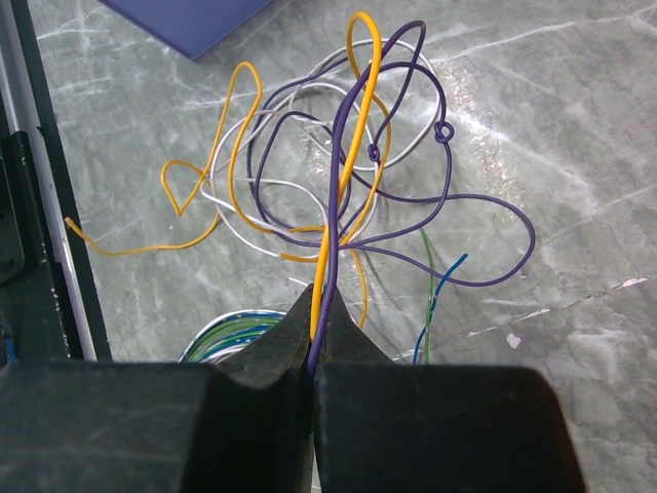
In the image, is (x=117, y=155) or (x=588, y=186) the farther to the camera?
(x=117, y=155)

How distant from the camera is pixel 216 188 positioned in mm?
259

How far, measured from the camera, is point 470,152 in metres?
0.203

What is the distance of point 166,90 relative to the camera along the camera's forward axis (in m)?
0.278

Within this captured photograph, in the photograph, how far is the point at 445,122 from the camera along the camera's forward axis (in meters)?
0.208

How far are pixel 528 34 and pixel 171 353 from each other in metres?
0.276

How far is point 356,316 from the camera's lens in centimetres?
22.0

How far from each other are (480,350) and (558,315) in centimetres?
3.9

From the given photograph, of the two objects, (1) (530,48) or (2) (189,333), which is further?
(2) (189,333)

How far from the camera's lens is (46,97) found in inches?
12.90

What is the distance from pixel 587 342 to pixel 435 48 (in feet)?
0.533

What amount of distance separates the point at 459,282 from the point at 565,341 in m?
0.053

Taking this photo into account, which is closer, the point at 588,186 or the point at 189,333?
the point at 588,186

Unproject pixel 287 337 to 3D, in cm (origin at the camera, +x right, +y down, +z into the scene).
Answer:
(-1.1, 2.1, 9.3)

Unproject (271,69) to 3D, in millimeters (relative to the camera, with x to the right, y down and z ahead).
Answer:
(-40, -108, 248)

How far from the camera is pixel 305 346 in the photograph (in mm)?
89

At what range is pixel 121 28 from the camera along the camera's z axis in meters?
0.298

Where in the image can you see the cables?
(338, 185)
